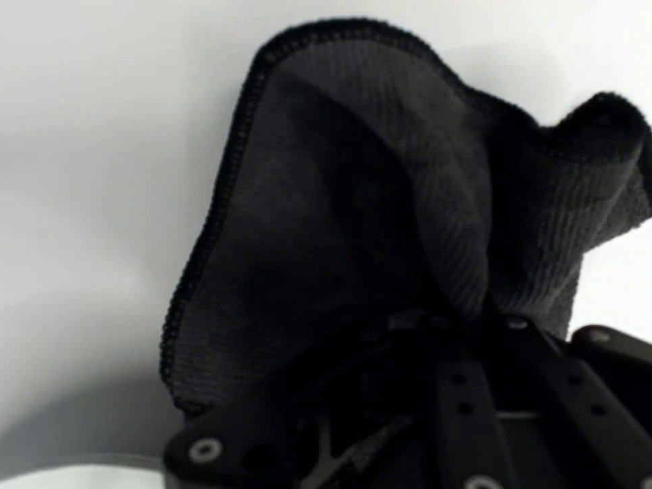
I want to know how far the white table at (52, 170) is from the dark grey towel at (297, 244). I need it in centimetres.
10.2 cm
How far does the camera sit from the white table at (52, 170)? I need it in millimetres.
184 mm
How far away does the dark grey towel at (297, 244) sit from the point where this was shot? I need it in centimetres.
14.2 cm
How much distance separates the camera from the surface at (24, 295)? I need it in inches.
7.4 in
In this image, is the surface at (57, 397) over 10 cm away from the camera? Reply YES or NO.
YES
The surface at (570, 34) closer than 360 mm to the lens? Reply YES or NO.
YES
